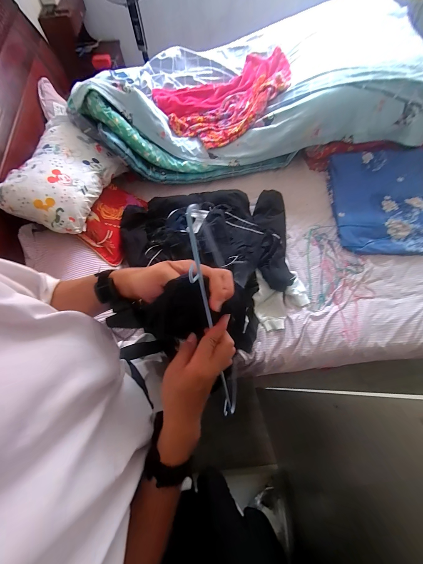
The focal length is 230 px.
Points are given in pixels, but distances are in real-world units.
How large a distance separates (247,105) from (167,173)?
0.636m

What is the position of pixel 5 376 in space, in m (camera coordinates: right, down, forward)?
(-0.175, 0.080, 0.185)

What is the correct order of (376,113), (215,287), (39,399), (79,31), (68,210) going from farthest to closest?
(79,31) → (376,113) → (68,210) → (215,287) → (39,399)

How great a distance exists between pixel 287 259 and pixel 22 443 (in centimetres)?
121.0

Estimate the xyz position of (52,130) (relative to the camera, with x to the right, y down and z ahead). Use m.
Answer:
(-0.776, -0.730, 1.135)

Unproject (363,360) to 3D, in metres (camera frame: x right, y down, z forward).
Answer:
(0.732, 0.384, 1.163)

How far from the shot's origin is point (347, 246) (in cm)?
125.7

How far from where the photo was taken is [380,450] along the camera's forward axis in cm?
103.1

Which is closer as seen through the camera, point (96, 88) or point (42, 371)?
point (42, 371)

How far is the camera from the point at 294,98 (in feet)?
4.376

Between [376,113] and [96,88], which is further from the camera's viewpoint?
[376,113]

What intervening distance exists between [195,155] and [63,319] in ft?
4.267

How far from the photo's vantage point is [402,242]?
1232 millimetres

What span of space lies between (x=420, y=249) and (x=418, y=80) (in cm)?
80.0

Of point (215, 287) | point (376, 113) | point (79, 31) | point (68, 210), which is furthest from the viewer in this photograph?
point (79, 31)

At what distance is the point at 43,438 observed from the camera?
0.193m

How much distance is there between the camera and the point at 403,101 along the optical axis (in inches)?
48.71

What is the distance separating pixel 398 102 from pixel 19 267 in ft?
5.633

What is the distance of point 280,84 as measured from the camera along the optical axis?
1.420 meters

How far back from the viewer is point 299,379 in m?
1.412

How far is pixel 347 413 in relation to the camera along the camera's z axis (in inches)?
47.24

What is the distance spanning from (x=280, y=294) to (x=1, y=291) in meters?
1.012

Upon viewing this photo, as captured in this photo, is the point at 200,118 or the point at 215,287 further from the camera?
the point at 200,118
